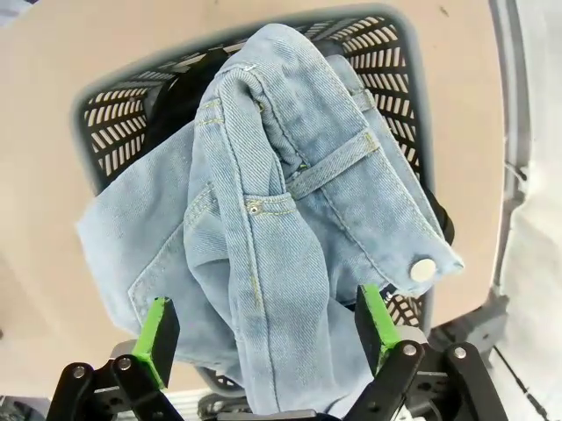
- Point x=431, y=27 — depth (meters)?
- 0.268 meters
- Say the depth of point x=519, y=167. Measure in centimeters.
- 130.6 centimeters
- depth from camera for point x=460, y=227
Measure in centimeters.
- 38.3 centimeters
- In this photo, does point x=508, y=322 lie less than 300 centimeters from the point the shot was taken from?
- Yes
